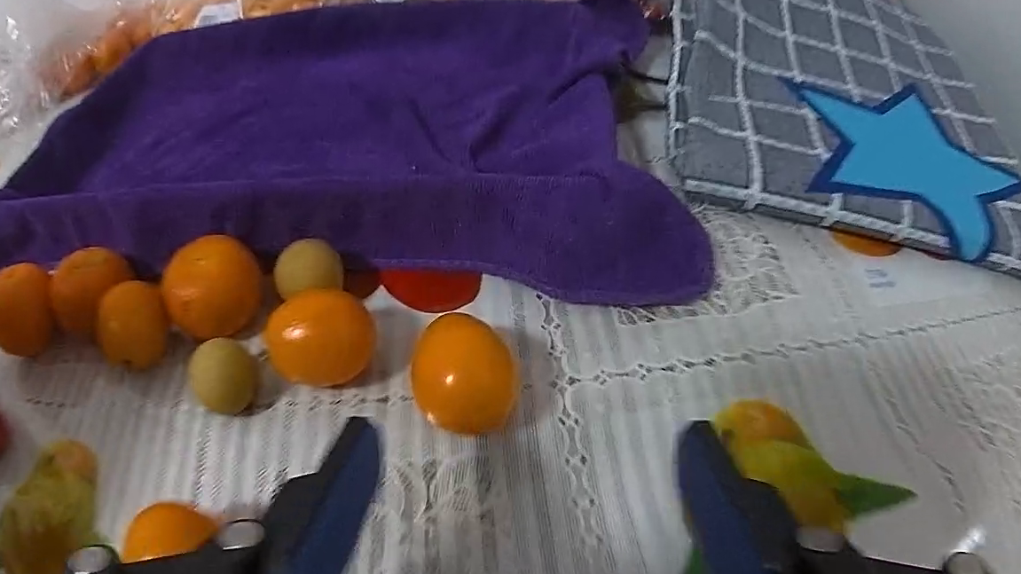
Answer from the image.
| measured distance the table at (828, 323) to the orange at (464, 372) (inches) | 6 |
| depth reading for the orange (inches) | 6 |
